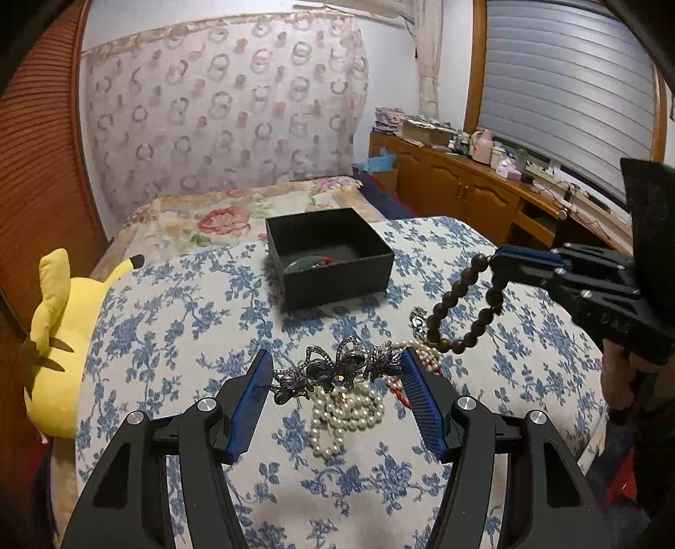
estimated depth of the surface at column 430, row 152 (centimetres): 153.3
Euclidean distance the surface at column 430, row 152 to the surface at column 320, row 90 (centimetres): 102.7
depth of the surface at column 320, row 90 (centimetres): 165.0
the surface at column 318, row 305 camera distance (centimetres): 29.6
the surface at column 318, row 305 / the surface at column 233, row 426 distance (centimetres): 23.0
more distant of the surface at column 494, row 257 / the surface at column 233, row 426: surface at column 494, row 257
